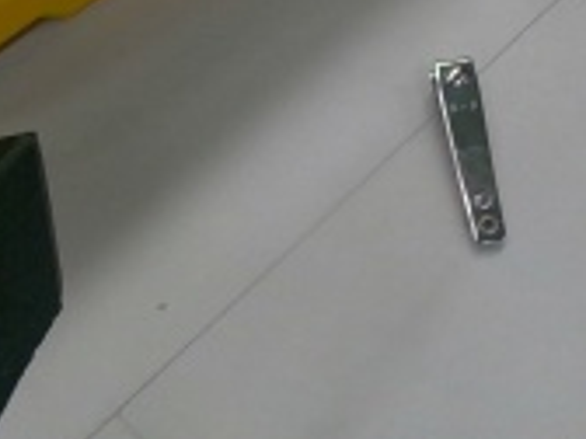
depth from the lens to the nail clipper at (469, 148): 21.6 cm
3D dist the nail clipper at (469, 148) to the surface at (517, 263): 3.6 cm
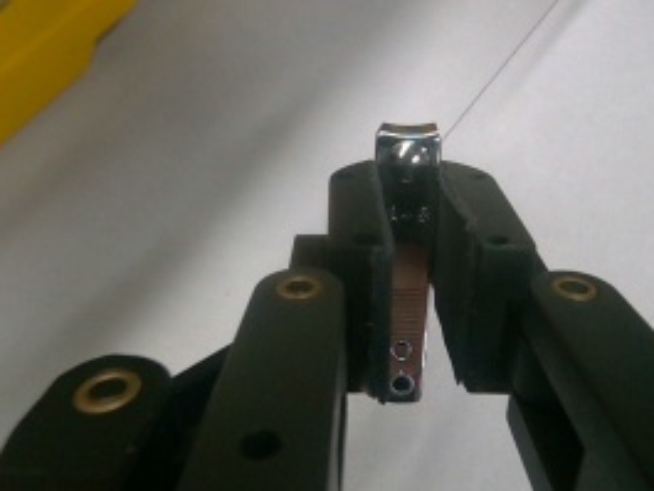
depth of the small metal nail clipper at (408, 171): 9.9 cm
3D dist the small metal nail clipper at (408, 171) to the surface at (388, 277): 2.5 cm
